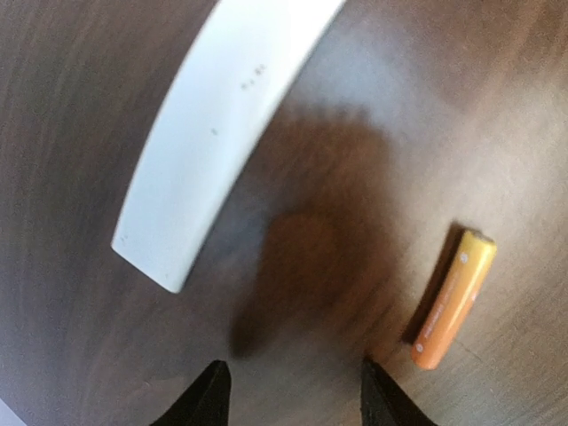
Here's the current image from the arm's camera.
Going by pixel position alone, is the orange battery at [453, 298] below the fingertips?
no
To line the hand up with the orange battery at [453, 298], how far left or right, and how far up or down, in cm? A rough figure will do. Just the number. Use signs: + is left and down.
[-4, -4]
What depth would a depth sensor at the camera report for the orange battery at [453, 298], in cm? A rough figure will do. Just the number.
7
